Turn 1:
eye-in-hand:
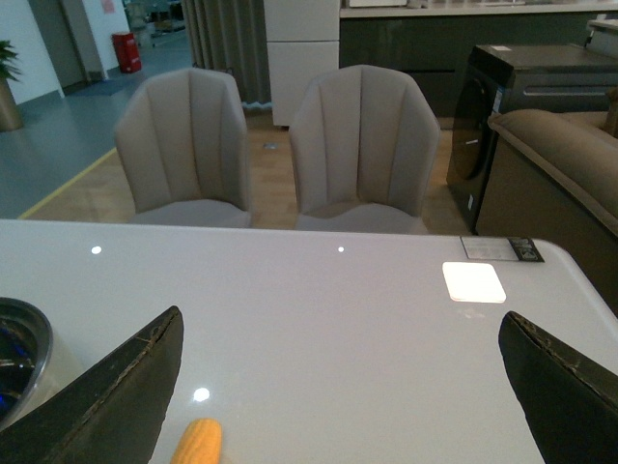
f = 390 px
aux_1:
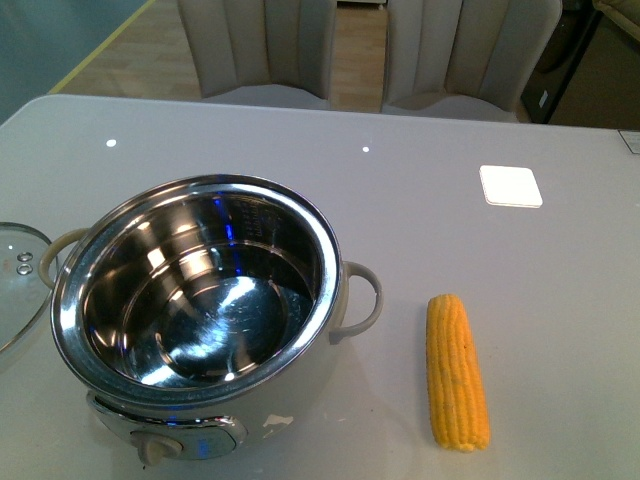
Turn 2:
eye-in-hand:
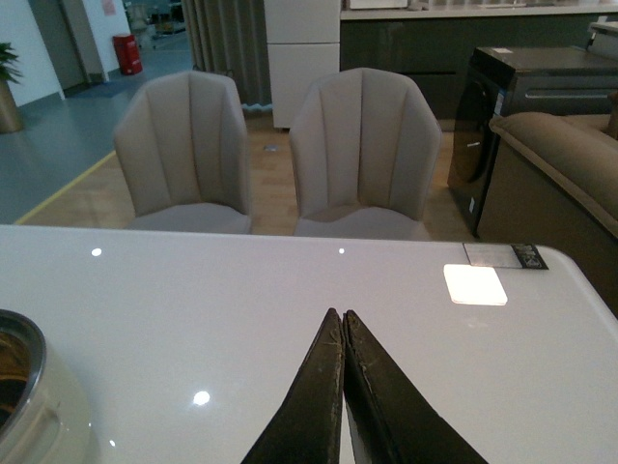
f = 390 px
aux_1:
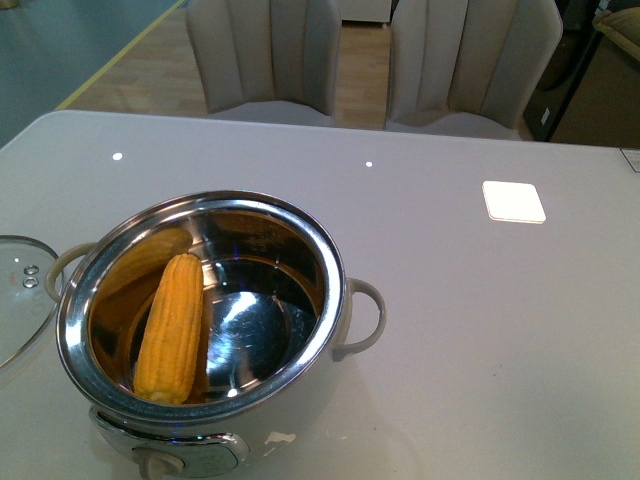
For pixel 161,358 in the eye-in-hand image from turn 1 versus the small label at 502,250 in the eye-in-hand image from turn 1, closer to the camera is pixel 161,358 in the eye-in-hand image from turn 1.
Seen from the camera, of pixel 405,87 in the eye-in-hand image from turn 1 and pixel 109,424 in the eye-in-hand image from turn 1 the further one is pixel 405,87 in the eye-in-hand image from turn 1.
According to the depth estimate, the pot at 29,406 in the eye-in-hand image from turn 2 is 31.5 centimeters from the camera.
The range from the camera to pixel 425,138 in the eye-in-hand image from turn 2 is 109.3 centimeters.
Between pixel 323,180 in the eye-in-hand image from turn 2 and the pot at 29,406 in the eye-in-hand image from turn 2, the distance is 100.1 centimeters.
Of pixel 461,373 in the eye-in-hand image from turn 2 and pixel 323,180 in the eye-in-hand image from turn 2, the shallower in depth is pixel 461,373 in the eye-in-hand image from turn 2.
